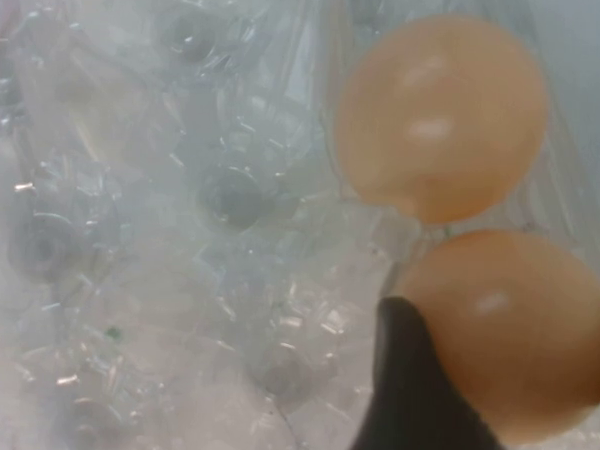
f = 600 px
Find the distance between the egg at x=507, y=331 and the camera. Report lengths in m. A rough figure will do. Estimated at 0.12 m.
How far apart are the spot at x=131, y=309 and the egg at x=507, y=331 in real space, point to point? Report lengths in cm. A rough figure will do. About 10 cm apart.
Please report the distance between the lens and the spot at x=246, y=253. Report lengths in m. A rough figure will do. 0.17 m, roughly.
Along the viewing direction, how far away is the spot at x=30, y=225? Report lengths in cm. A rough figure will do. It's 16 cm away.
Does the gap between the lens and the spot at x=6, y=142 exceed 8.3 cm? Yes
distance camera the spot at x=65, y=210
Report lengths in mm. Close to 166 mm.
